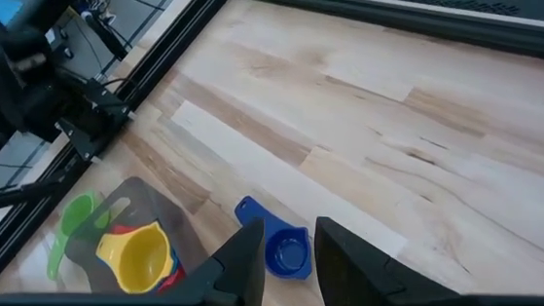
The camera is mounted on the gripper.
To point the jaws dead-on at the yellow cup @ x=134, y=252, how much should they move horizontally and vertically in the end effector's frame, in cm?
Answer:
left 16, then down 16
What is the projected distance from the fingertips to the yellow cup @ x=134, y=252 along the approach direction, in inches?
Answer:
9
